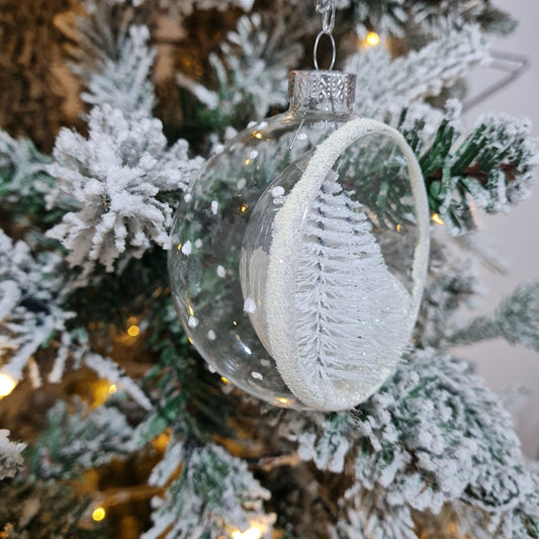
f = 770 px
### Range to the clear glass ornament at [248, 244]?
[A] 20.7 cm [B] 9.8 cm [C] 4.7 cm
A

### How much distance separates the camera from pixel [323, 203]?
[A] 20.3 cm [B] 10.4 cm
A

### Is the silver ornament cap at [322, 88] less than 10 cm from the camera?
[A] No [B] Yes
A

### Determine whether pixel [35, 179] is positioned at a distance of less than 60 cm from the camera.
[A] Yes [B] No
A

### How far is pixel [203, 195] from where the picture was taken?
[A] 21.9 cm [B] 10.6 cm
A

